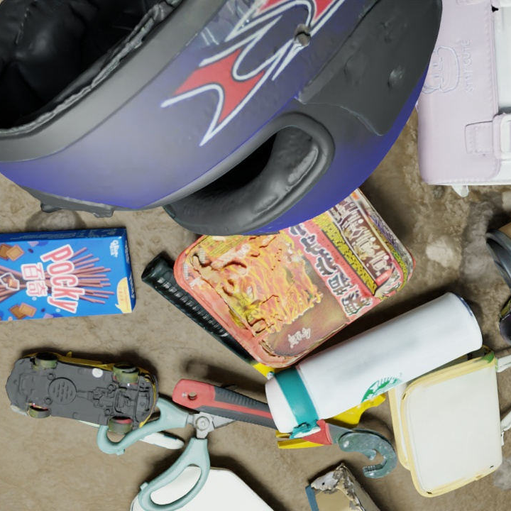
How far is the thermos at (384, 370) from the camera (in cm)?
66.7
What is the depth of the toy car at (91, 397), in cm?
68.7
